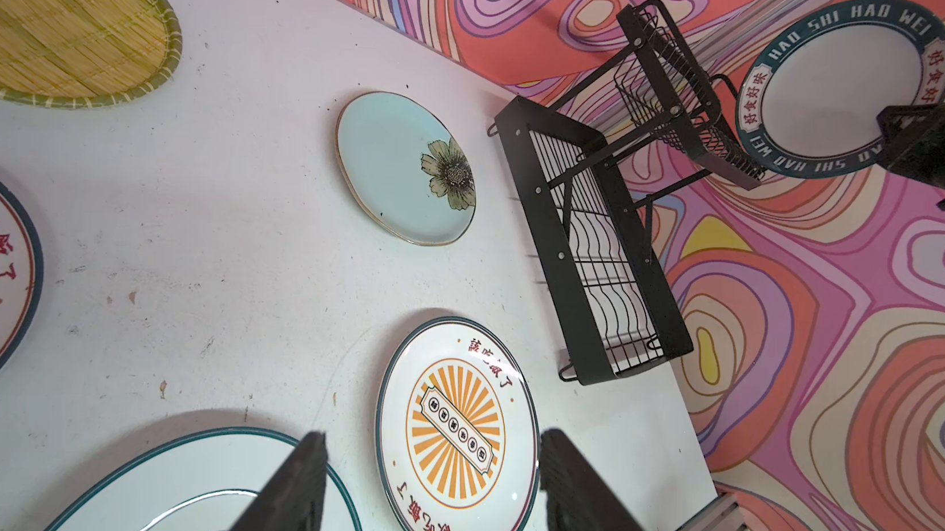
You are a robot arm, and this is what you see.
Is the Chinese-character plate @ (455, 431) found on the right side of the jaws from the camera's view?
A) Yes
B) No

A) Yes

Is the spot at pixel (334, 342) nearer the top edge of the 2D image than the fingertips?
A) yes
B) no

A) yes

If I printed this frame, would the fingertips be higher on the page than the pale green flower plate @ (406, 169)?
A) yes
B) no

B) no

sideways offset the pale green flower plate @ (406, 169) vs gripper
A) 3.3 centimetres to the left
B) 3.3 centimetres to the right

A) 3.3 centimetres to the left

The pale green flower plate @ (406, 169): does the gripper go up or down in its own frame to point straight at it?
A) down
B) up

A) down

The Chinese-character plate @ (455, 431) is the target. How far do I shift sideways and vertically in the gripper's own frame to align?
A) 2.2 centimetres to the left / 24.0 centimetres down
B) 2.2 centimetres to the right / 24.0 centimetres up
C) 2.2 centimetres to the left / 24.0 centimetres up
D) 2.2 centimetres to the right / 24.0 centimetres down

D) 2.2 centimetres to the right / 24.0 centimetres down

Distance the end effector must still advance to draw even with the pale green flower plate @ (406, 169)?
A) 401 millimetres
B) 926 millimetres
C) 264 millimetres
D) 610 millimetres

A) 401 millimetres

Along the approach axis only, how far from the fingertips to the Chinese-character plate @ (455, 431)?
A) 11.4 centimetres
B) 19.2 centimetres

B) 19.2 centimetres

